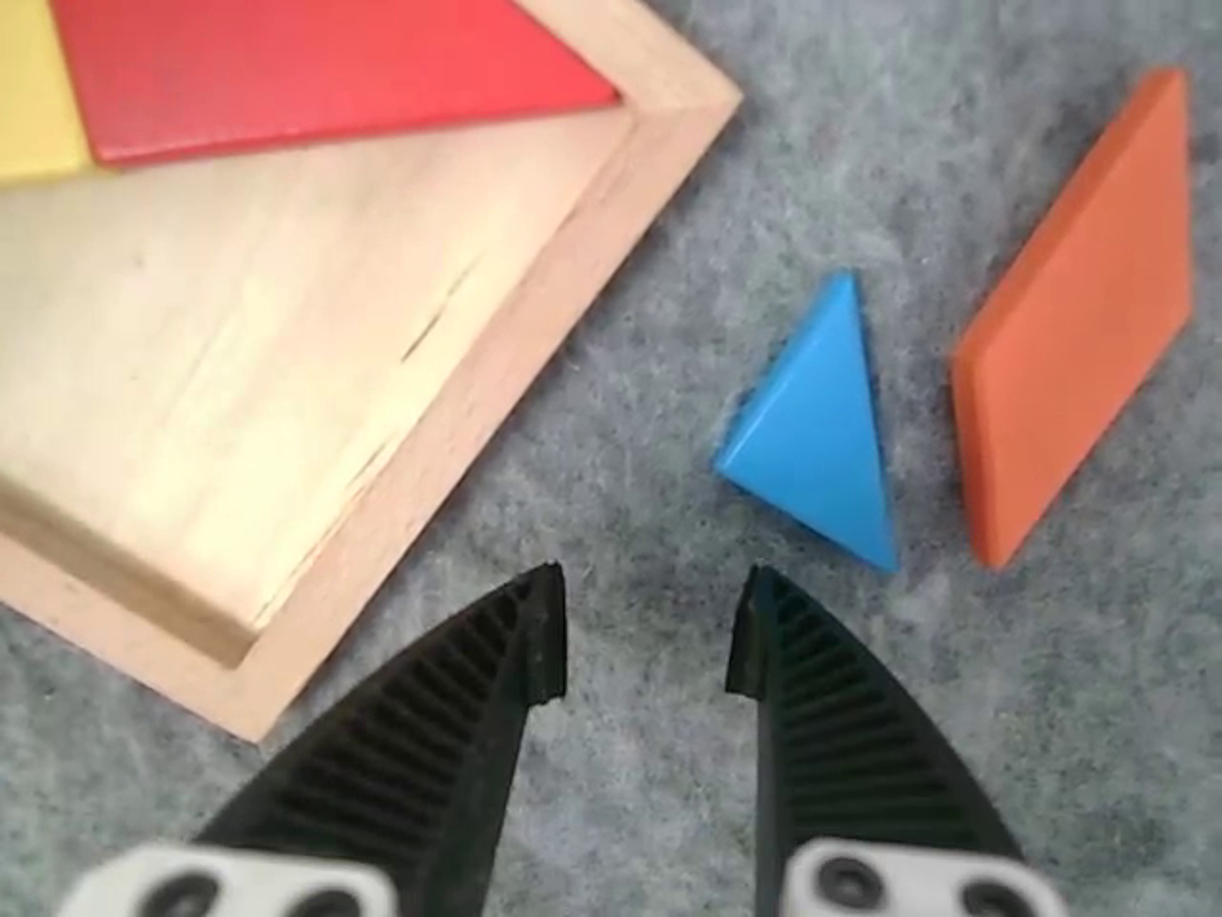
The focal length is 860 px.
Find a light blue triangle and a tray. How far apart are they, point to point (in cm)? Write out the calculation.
Light blue triangle: at (821, 430), depth ≈ 12.8 cm
Tray: at (289, 344), depth ≈ 12.6 cm
Offset in the image plane ≈ 7.9 cm
Depth offset = 12.8 − 12.6 = 0.2 cm
Distance = √(offset in the image plane² + depth offset²) = √(7.9² + 0.2²) = 7.9 cm
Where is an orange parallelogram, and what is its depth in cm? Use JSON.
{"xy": [1070, 316], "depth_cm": 12.5}
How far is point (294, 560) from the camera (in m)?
0.135
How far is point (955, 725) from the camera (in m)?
0.154
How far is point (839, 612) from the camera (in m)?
0.145
